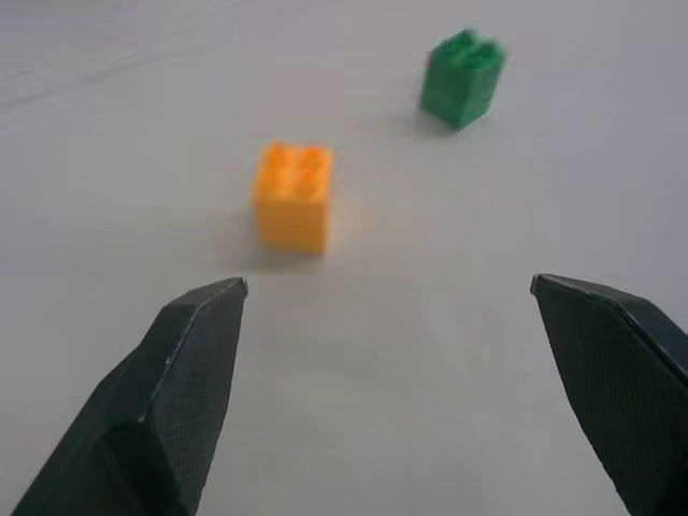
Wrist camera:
<question>If a finger tracing straight across the picture must touch the green cube at pixel 462,77 before the orange-yellow cube at pixel 292,196, does it start from the left or right?</question>
<answer>Right</answer>
<question>Seen by the camera, which item is not farther left, the orange-yellow cube at pixel 292,196 or the green cube at pixel 462,77?</question>
<answer>The green cube</answer>
